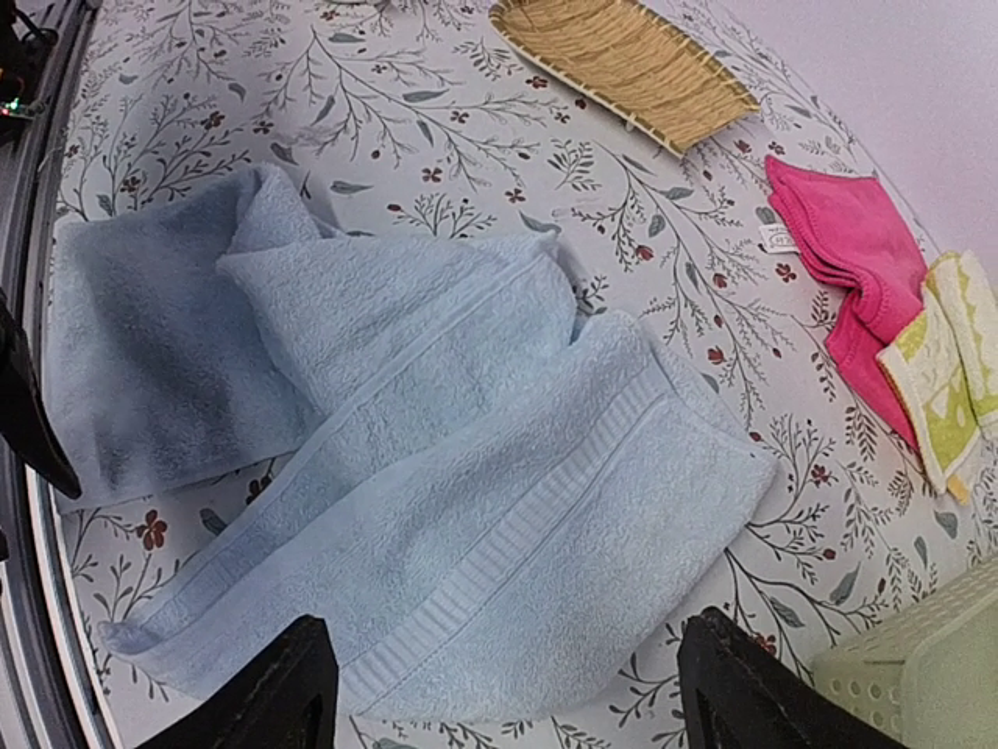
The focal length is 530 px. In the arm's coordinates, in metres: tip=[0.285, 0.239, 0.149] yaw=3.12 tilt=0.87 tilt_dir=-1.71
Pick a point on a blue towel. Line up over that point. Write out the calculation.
Blue towel: at (167, 397)
Where the gripper would land: (466, 618)
Error right in the image ≈ -0.158 m
Error up in the image ≈ 0.099 m
Image right, in the arm's axes = (cos(yaw), sin(yaw)) = (cos(3.12), sin(3.12)) = (-1.000, 0.022)
Image up, in the arm's axes = (-sin(yaw), cos(yaw)) = (-0.022, -1.000)
Move = error right × image right + error up × image up = -0.158 × (-1.000, 0.022) + 0.099 × (-0.022, -1.000) = (0.156, -0.102) m
Target = tip + move = (0.285, 0.239) + (0.156, -0.102) = (0.441, 0.137) m
Length of the move = √(0.156² + (-0.102)²) = 0.186 m
Lined up before the move (within 0.02 m)? 0.186 ≥ 0.02, so no
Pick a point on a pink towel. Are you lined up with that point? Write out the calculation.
Pink towel: at (858, 245)
Where the gripper would land: (466, 618)
Error right in the image ≈ 0.282 m
Error up in the image ≈ 0.222 m
Image right, in the arm's axes = (cos(yaw), sin(yaw)) = (cos(3.12), sin(3.12)) = (-1.000, 0.022)
Image up, in the arm's axes = (-sin(yaw), cos(yaw)) = (-0.022, -1.000)
Move = error right × image right + error up × image up = 0.282 × (-1.000, 0.022) + 0.222 × (-0.022, -1.000) = (-0.287, -0.216) m
Target = tip + move = (0.285, 0.239) + (-0.287, -0.216) = (-0.002, 0.023) m
Length of the move = √((-0.287)² + (-0.216)²) = 0.359 m
Lined up (within 0.02 m)? 0.359 ≥ 0.02, so no
